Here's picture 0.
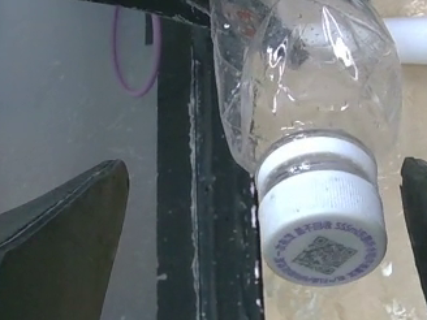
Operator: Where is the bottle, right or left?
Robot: right
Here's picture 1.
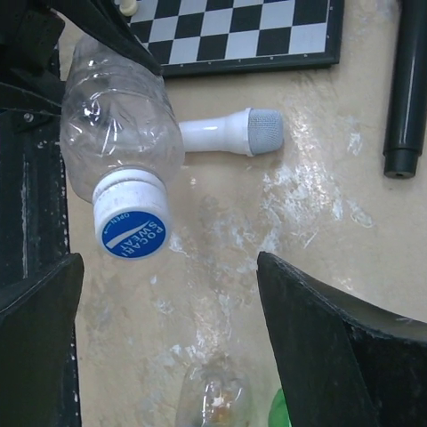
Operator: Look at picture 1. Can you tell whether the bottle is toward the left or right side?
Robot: left
